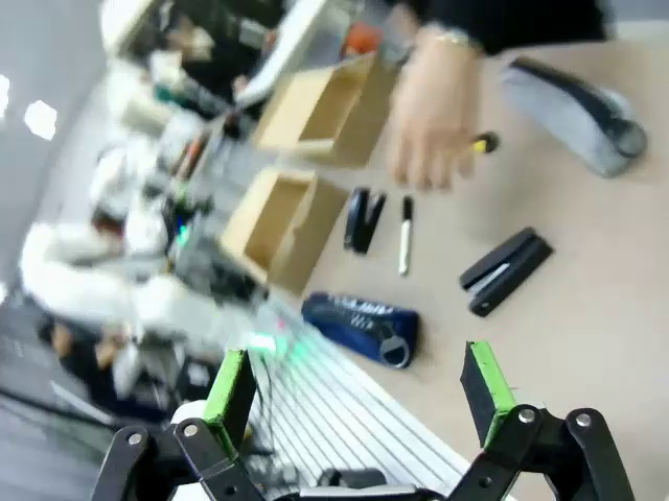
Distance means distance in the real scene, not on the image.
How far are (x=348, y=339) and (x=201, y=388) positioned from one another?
2036mm

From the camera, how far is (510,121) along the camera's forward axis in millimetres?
500

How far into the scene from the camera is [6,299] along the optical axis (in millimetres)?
3632

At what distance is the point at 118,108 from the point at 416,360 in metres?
6.495

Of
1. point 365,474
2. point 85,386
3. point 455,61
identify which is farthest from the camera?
point 85,386

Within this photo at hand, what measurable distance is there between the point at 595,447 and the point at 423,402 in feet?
1.343

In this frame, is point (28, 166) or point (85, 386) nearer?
point (85, 386)

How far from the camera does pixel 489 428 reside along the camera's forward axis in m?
0.099

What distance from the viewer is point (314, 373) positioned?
87.7cm

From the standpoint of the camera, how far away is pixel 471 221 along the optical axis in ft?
1.645

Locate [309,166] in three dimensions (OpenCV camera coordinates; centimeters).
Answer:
(-6.4, -24.0, 96.0)

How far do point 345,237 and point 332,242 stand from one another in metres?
0.096

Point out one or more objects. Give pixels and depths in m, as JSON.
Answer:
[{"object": "stapler", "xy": [508, 271], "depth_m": 0.406}, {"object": "navy pouch", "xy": [361, 318], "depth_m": 0.492}]

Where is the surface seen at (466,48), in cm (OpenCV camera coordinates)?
(13.3, -21.3, 32.7)

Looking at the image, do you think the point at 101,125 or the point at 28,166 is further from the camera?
the point at 101,125

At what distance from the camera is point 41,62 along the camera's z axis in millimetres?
2525

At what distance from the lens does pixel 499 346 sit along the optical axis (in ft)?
1.330

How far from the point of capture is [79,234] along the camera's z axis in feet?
2.932
